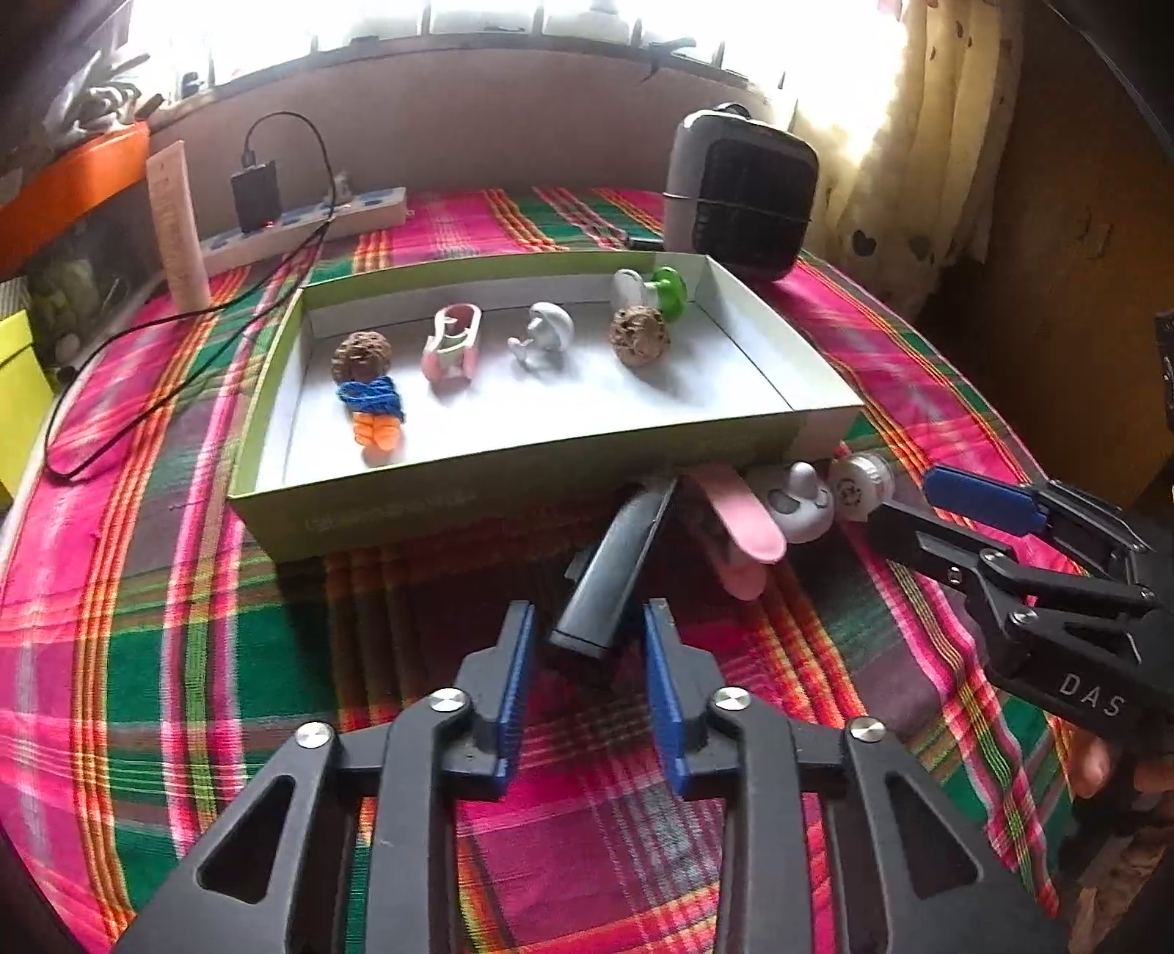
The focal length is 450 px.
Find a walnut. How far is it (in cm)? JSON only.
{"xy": [365, 352], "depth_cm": 16.8}
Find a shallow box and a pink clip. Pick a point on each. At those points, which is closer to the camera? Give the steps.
Shallow box: pixel (739, 389), depth ≈ 21.7 cm
Pink clip: pixel (743, 541), depth ≈ 13.0 cm
Depths: 13.0 < 21.7
Closer to the camera: pink clip
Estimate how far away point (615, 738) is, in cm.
11.3
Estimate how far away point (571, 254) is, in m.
0.22
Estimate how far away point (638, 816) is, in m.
0.10
